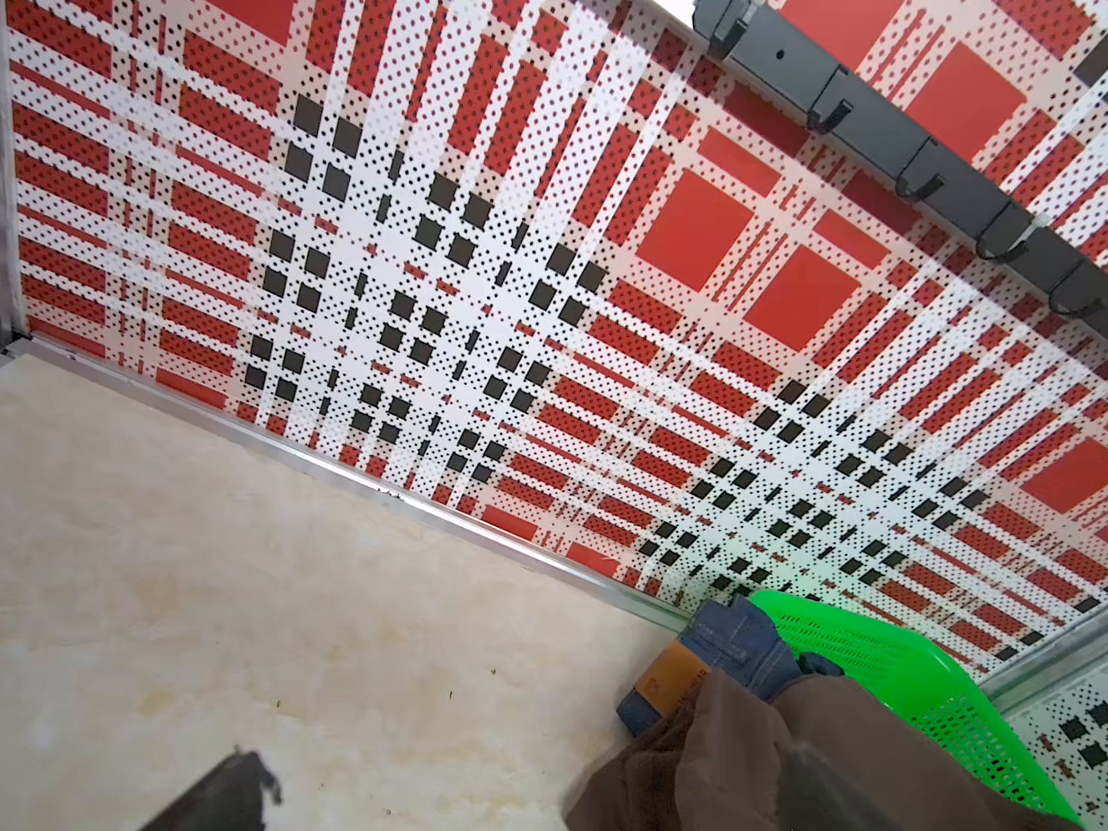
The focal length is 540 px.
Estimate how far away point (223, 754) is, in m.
0.34
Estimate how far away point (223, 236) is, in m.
0.47
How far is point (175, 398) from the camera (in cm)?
54.7
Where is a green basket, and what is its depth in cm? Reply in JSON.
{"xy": [886, 656], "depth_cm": 70.0}
